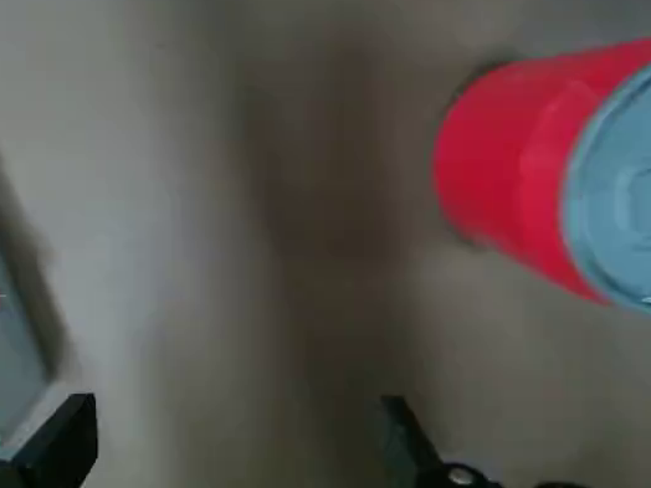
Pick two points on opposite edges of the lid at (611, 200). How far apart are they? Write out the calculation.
True span: about 12.5 cm
Opposite edges: (611, 94), (611, 298)
Span in pixels = 298 - 94 = 204 px
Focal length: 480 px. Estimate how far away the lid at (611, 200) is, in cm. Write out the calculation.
Depth = focal length * true span / span in pixels = 480 * 12.5 / 204 = 29.4 cm
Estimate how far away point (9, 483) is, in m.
0.09
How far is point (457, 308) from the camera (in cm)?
51.5
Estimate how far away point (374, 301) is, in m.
0.51
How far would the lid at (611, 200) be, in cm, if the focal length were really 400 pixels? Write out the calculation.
Depth = focal length * true span / span in pixels = 400 * 12.5 / 204 = 24.5 cm
